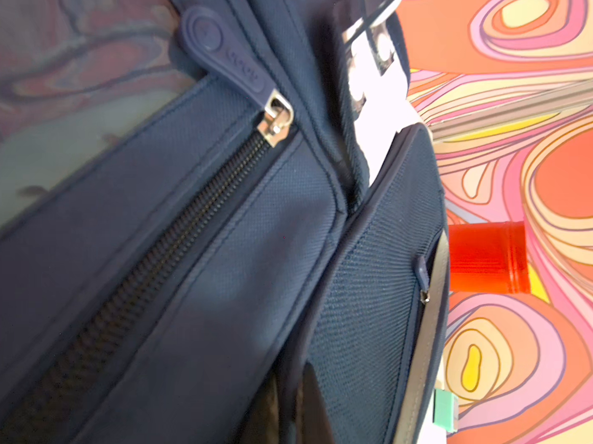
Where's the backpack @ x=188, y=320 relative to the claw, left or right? Left
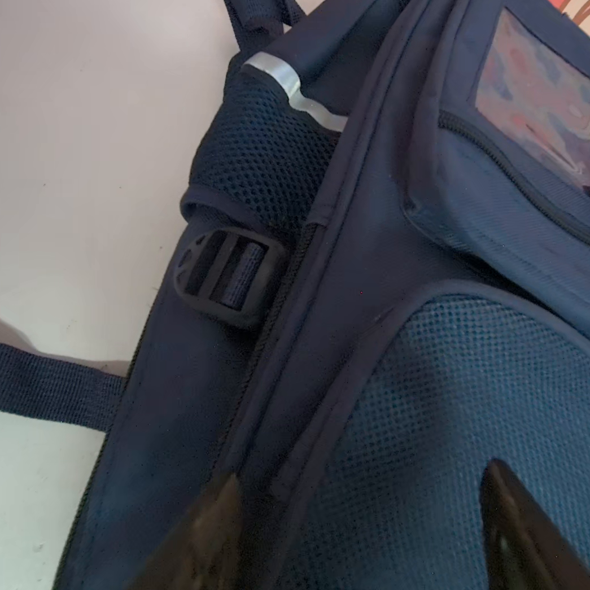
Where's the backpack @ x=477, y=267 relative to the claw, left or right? Right
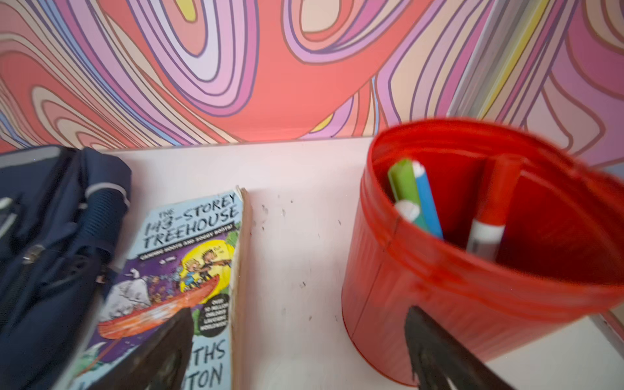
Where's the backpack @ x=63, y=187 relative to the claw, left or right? Left
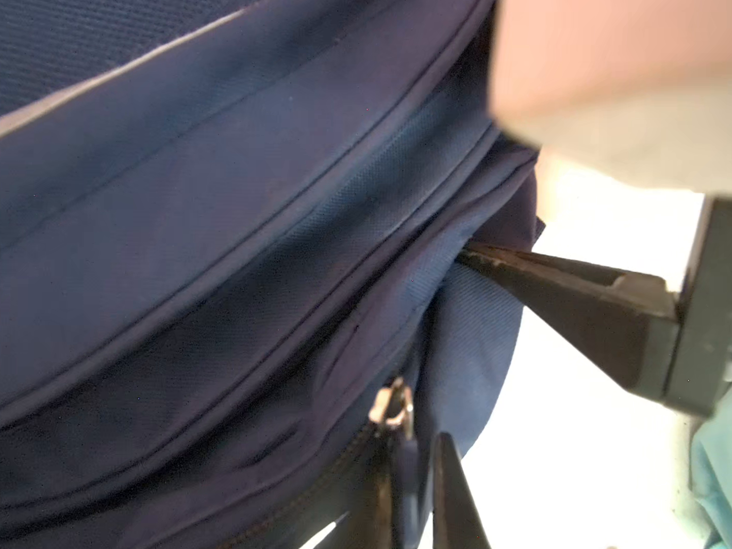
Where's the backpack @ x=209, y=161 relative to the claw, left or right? Left
